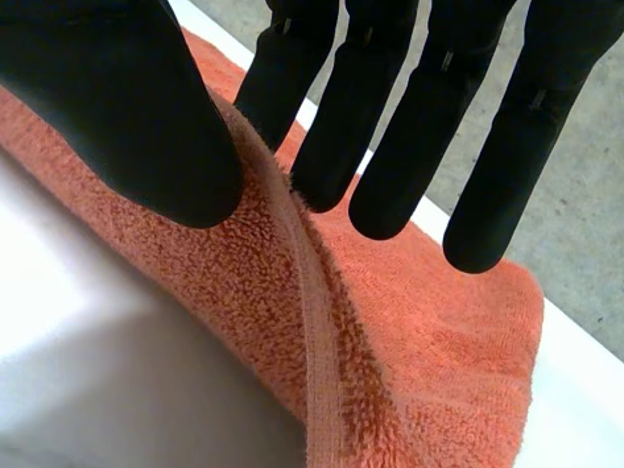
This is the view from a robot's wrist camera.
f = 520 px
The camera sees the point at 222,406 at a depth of 6.7 in.
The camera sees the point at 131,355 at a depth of 6.5 in.
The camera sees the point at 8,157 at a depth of 7.8 in.
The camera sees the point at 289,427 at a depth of 6.9 in.
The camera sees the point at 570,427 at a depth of 12.5 in.
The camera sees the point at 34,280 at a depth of 6.6 in.
